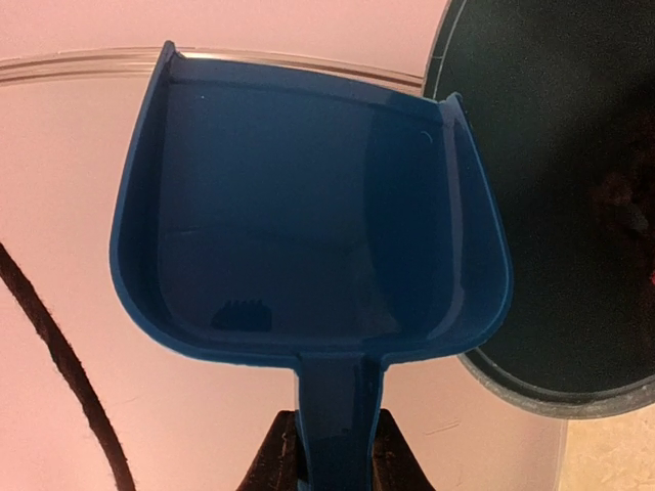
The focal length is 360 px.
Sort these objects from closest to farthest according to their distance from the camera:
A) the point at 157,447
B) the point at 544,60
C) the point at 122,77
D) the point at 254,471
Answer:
the point at 254,471, the point at 544,60, the point at 157,447, the point at 122,77

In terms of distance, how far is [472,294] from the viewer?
0.11 meters

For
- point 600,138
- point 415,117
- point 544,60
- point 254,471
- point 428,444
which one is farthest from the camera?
point 428,444

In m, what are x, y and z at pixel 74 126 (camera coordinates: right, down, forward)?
(-0.338, -0.159, 0.380)

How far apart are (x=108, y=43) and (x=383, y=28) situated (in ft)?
1.19

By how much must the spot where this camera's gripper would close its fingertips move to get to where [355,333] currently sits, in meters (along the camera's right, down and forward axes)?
(0.007, -0.024, 0.014)

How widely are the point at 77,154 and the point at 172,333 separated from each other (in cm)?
42.9

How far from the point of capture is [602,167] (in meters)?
0.23

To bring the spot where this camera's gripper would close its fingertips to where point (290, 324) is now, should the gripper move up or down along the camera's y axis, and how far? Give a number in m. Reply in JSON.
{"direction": "up", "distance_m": 0.028}

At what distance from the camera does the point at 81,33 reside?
341 mm

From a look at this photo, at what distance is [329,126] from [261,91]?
29 mm

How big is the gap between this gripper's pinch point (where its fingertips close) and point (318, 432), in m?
0.02

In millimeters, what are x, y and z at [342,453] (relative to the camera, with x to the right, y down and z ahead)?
(3, 48, 75)

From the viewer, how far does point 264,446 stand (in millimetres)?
74

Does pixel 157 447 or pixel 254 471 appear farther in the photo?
pixel 157 447

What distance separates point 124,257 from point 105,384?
1.121 ft

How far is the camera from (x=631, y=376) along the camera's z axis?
8.1cm

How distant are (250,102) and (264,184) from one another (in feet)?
0.11

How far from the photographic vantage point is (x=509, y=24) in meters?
0.19

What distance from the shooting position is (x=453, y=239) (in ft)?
0.42

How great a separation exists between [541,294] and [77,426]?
1.571 ft

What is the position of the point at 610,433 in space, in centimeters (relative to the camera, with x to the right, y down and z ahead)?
(31.6, 20.9, 27.9)

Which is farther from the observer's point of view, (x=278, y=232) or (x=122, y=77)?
(x=122, y=77)

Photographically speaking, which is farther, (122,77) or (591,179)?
(122,77)

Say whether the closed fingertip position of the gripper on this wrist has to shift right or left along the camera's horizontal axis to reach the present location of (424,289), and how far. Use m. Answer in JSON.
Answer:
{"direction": "right", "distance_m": 0.031}

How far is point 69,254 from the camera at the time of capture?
13.45 inches

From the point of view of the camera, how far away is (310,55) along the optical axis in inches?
17.02
